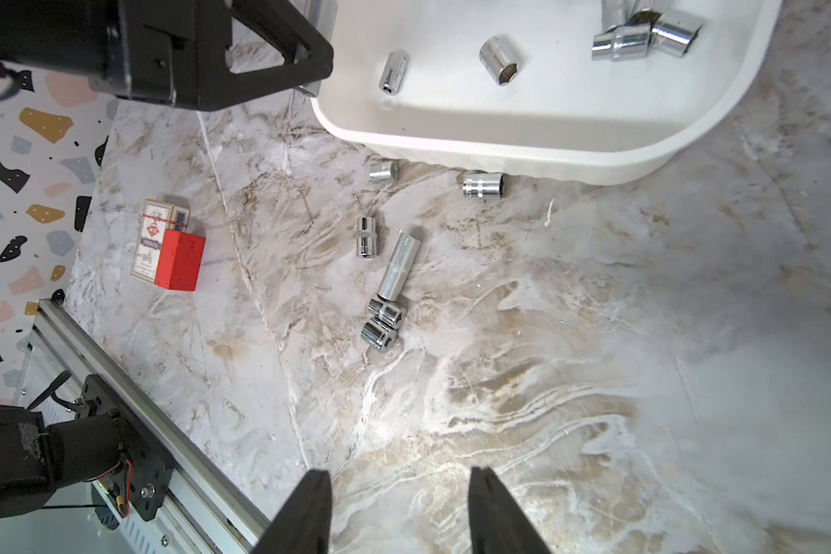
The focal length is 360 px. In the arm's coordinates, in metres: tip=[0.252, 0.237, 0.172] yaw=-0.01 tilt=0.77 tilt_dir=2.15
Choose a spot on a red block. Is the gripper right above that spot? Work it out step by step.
Red block: pixel (179, 260)
Where the gripper would land: (517, 402)
Error right in the picture ≈ -0.339 m
Error up in the picture ≈ 0.115 m
Picture right, in the arm's axes = (cos(yaw), sin(yaw)) = (cos(-0.01), sin(-0.01)) = (1.000, -0.010)
Picture up, in the arm's axes = (-sin(yaw), cos(yaw)) = (0.010, 1.000)
Move = error right · picture right + error up · picture up = -0.339 · (1.000, -0.010) + 0.115 · (0.010, 1.000) = (-0.338, 0.118) m
Goal = tip + move = (0.252, 0.237) + (-0.338, 0.118) = (-0.086, 0.355) m
Length of the move = √((-0.338)² + 0.118²) = 0.358 m
Lined up (within 0.02 m)? 0.358 ≥ 0.02, so no
